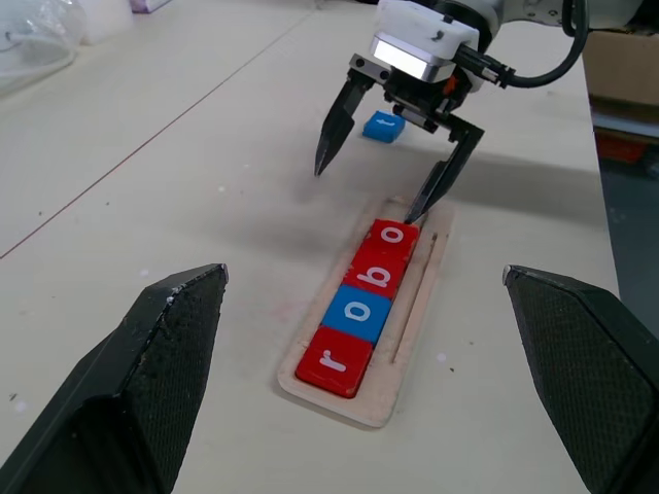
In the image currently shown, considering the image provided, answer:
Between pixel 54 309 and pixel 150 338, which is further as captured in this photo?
pixel 54 309

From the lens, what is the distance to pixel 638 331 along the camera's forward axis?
66mm

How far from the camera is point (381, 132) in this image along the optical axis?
35.4 cm

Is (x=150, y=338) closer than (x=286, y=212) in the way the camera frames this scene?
Yes

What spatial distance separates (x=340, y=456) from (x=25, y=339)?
17.3 centimetres

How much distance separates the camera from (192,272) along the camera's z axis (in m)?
0.09

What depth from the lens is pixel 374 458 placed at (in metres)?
0.17

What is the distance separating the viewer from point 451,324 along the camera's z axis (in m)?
0.23

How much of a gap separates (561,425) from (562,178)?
0.30m

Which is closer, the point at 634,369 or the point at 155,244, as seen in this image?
the point at 634,369

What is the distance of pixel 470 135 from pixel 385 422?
0.18m

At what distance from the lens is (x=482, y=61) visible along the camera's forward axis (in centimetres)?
21.1

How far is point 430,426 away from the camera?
0.18m

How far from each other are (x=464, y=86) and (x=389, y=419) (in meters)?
0.20

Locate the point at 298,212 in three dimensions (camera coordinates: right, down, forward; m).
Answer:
(-0.020, -0.026, 0.283)

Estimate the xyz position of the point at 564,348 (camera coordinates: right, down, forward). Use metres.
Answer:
(0.045, 0.019, 0.076)

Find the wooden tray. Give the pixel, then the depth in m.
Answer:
(419, 310), 0.230 m

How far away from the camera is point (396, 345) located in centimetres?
21.5
